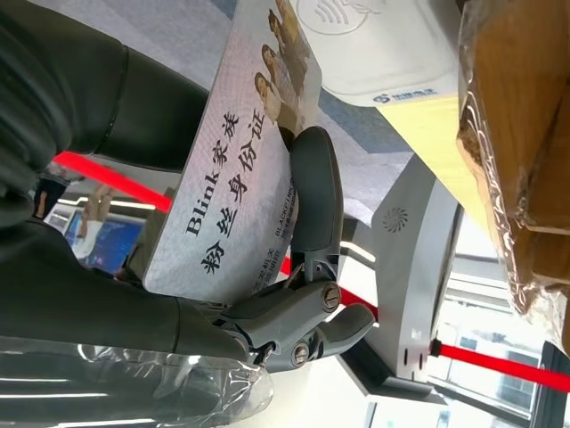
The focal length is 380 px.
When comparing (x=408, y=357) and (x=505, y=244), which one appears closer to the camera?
(x=505, y=244)

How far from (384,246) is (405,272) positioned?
5.07 inches

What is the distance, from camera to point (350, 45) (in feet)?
0.598

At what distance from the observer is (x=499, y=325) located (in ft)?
11.768

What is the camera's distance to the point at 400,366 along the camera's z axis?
114.2 centimetres

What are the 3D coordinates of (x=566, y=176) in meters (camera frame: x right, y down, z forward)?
(0.081, -0.011, 0.106)

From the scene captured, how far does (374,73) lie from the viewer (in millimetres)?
197

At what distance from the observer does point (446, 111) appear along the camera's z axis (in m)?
0.250

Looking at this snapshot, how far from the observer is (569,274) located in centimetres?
11.4

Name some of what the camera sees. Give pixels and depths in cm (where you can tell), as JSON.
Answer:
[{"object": "pale printed ID card", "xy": [231, 170]}, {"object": "white card reader", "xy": [378, 45], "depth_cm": 17.5}]

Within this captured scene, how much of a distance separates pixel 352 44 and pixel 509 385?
405.8 cm

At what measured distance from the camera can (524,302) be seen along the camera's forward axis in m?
0.130

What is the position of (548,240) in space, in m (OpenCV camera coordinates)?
(0.086, 0.009, 0.121)

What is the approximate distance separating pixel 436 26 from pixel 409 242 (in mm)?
1180

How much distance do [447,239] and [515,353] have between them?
2756mm

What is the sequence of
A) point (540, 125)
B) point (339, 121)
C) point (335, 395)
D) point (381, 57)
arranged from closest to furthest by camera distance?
point (540, 125) → point (381, 57) → point (339, 121) → point (335, 395)

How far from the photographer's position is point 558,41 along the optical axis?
10.8cm

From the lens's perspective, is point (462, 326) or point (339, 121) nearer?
point (339, 121)
